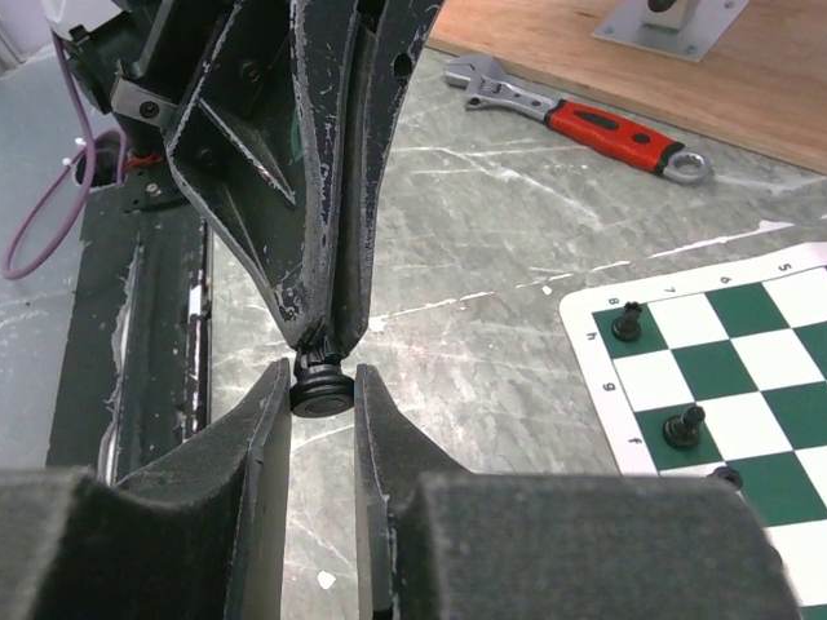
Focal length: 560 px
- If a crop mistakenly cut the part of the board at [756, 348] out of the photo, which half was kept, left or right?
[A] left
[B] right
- [A] left
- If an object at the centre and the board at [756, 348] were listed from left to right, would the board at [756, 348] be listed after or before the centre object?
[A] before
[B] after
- [B] after
